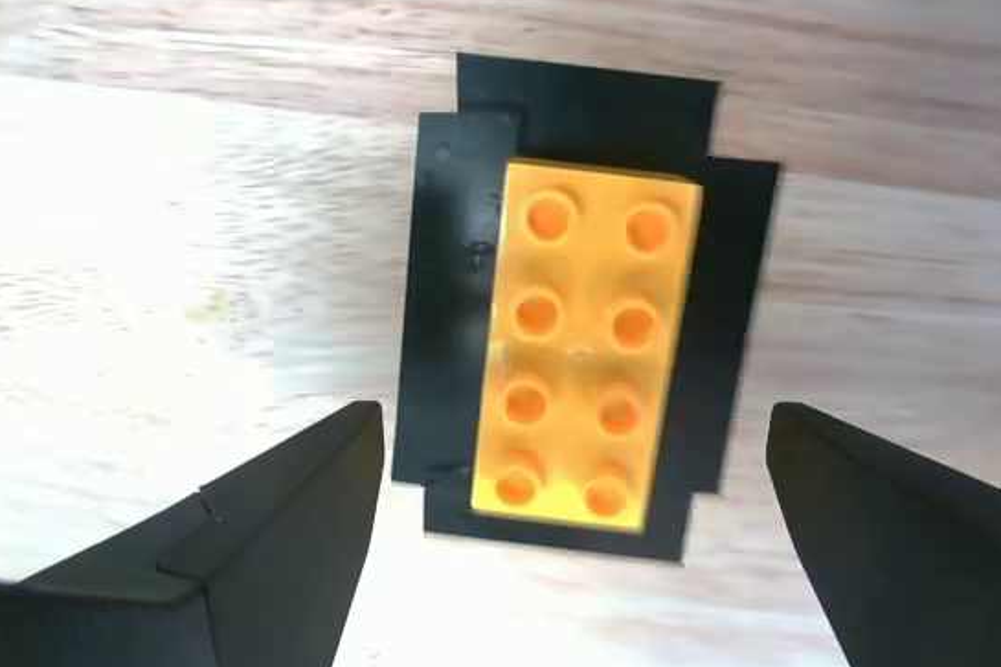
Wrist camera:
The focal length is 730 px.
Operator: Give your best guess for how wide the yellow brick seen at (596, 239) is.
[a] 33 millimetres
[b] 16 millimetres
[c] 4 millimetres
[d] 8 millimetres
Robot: a
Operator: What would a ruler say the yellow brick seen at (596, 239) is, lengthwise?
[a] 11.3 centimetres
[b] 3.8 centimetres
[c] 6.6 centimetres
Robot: c
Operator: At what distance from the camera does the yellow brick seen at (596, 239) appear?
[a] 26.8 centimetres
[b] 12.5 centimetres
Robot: b
